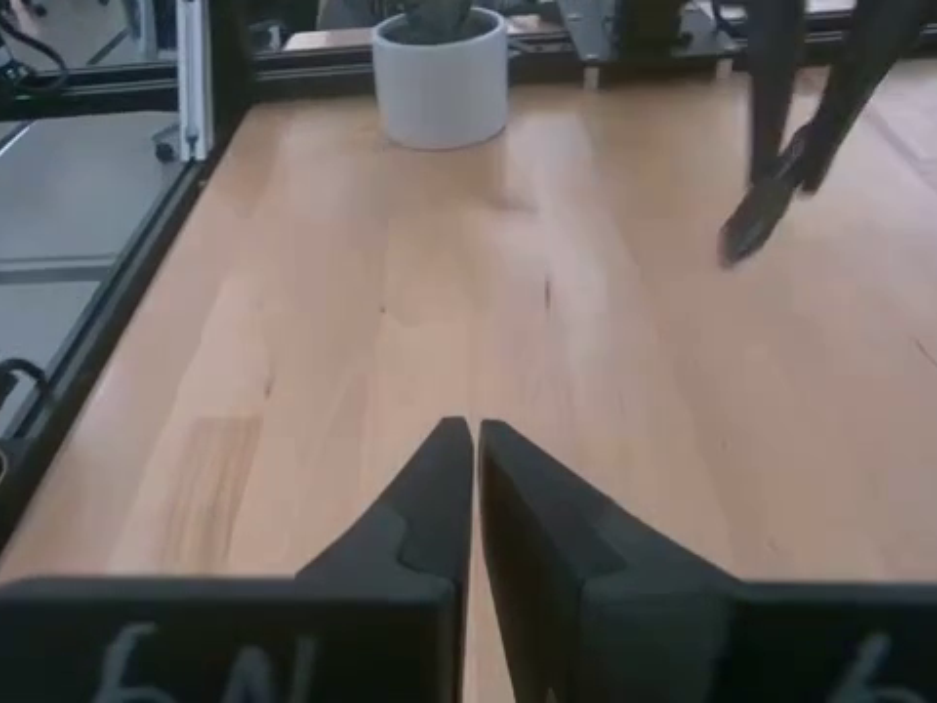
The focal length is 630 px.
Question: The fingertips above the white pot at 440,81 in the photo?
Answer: No.

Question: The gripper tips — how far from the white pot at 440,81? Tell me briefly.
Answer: Around 39.7cm to the white pot at 440,81.

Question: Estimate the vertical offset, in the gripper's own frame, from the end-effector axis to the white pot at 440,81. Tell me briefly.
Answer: It's 7.8cm up in the gripper's frame.

